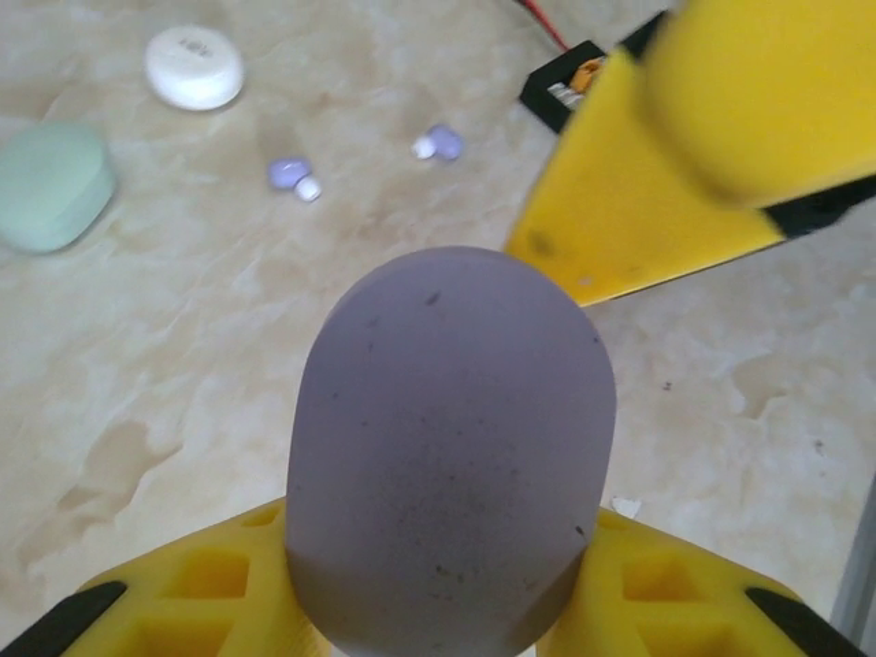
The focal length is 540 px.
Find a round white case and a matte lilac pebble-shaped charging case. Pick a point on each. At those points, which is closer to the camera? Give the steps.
Round white case: at (195, 66), depth ≈ 27.2 cm
Matte lilac pebble-shaped charging case: at (452, 452), depth ≈ 6.2 cm
Compare the depths: 6.2 < 27.2
Answer: matte lilac pebble-shaped charging case
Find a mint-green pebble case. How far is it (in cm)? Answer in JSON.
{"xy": [52, 185], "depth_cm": 22.5}
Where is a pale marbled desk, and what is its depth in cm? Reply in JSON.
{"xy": [205, 411], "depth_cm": 22.4}
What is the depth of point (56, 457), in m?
0.21
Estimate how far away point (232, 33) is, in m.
0.31
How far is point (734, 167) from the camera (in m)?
0.04
